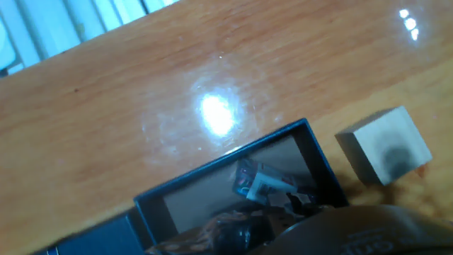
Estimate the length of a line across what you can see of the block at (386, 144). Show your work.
True size: about 6.5 cm
Endpoints: (351, 165), (416, 128)
Size in the image = sqrt((416 - 351)^2 + (165 - 128)^2) = 75 px
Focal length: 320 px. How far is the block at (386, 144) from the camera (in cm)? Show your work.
Depth = focal length * true size / size in the image = 320 * 6.5 / 75 = 27.7 cm
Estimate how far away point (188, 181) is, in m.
0.31
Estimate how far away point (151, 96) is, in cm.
32.1
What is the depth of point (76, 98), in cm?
32.1
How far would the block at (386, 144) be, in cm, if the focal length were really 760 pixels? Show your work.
Depth = focal length * true size / size in the image = 760 * 6.5 / 75 = 65.9 cm
